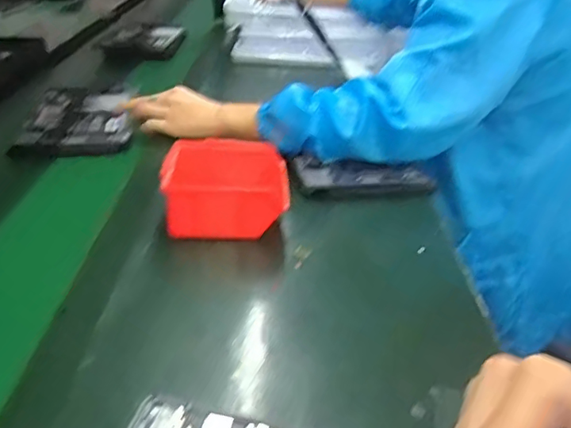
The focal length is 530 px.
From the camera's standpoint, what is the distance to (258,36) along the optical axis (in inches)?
49.20

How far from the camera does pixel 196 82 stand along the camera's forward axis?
1.282 meters

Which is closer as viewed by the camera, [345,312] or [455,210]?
[345,312]

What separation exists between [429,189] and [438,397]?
332 millimetres

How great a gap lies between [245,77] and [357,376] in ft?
3.061

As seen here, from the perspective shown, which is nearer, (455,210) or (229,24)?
(455,210)

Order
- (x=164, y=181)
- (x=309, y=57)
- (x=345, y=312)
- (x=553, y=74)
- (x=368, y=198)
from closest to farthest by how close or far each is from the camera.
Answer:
(x=345, y=312), (x=164, y=181), (x=368, y=198), (x=553, y=74), (x=309, y=57)

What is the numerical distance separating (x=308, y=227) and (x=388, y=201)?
119 mm

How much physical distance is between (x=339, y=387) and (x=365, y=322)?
8.9 cm

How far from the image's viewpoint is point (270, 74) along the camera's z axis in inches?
47.27

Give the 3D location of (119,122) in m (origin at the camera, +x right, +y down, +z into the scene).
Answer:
(-0.261, -0.144, 0.839)

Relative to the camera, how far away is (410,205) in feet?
2.167

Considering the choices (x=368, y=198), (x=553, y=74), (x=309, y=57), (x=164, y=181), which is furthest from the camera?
(x=309, y=57)

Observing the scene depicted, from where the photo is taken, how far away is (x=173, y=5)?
214.3 cm

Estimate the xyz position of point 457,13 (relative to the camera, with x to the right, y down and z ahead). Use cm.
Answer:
(22.1, -25.7, 68.6)

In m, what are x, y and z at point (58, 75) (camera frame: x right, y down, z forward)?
(-0.518, -0.315, 1.214)

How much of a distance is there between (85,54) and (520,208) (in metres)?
1.011

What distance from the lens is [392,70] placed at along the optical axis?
725mm

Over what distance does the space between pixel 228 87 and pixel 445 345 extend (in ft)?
3.058

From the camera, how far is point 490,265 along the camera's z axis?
0.904 meters

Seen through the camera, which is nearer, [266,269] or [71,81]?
[266,269]

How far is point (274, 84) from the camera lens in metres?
1.191

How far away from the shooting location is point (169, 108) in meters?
0.811
